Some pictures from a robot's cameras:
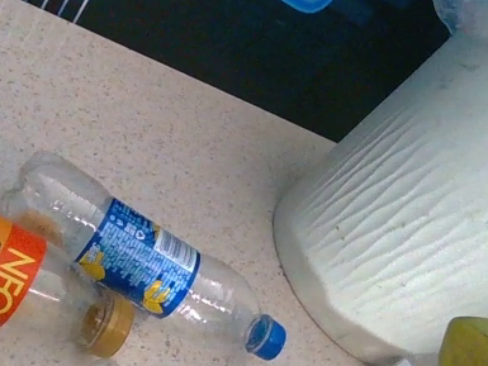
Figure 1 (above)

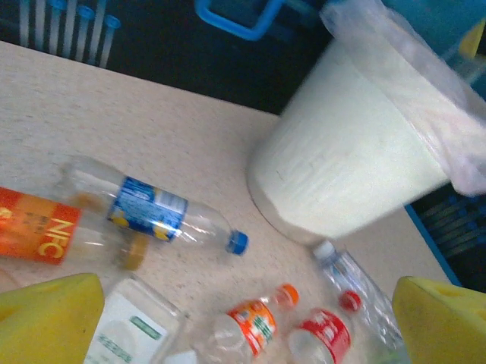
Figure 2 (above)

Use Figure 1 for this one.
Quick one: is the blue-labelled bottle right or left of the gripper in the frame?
left
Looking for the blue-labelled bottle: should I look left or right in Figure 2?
left
